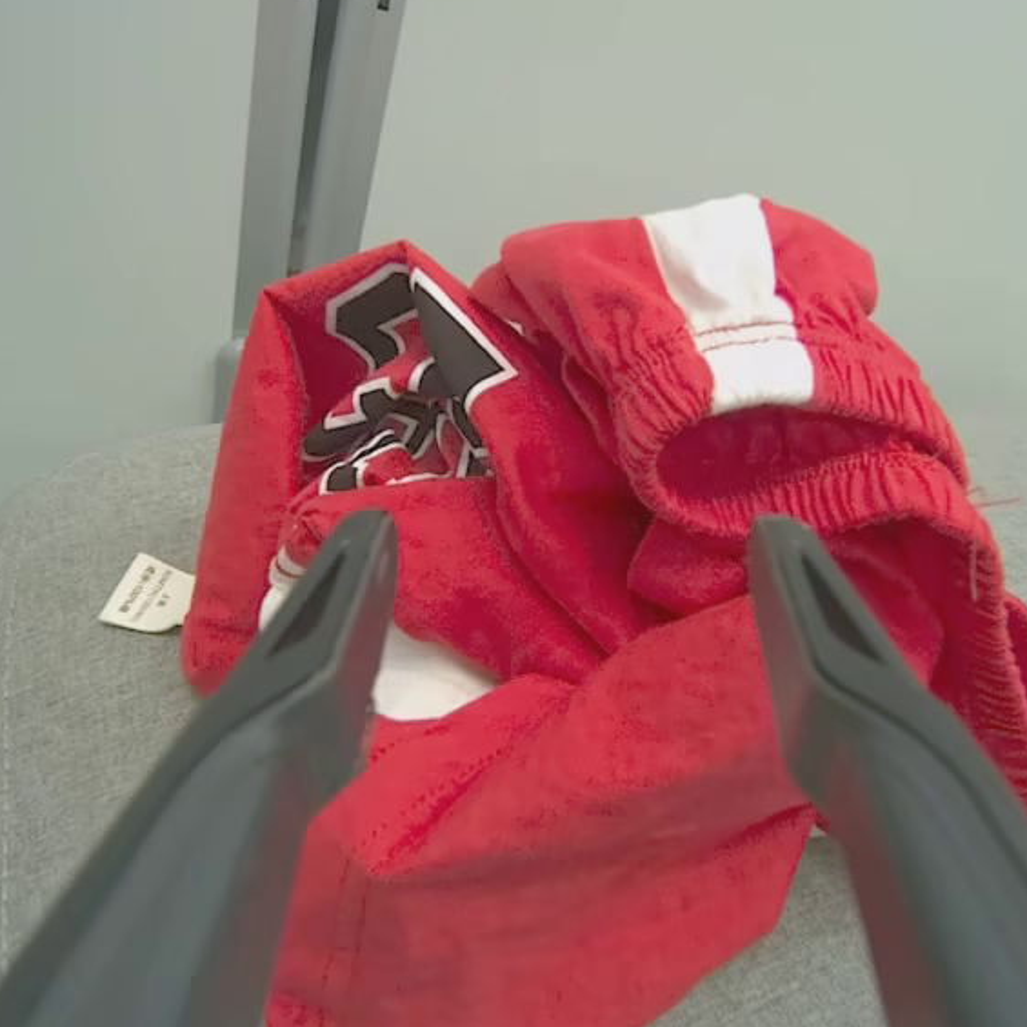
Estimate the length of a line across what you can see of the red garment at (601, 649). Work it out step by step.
True span ≈ 17.4 cm
Opposite edges: (478, 280), (708, 970)
Span in the image = √((708 - 478)² + (970 - 280)²) = 727 px
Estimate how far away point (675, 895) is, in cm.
19.5
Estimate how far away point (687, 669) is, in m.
0.17
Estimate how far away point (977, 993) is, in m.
0.06
